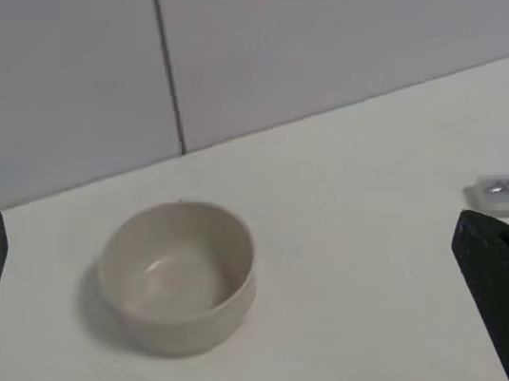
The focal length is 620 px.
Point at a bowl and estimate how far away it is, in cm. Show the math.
Location: (175, 265)
Edges: (98, 280), (253, 276)
Size in pixels = √((253 - 98)² + (280 - 276)²) = 155 px
Actual size ≈ 11.4 cm
Depth = focal length · actual size / size in pixels = 620 · 11.4 / 155 = 45.6 cm
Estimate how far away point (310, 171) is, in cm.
55.0
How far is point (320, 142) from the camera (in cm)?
57.3
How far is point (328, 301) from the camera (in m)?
0.456
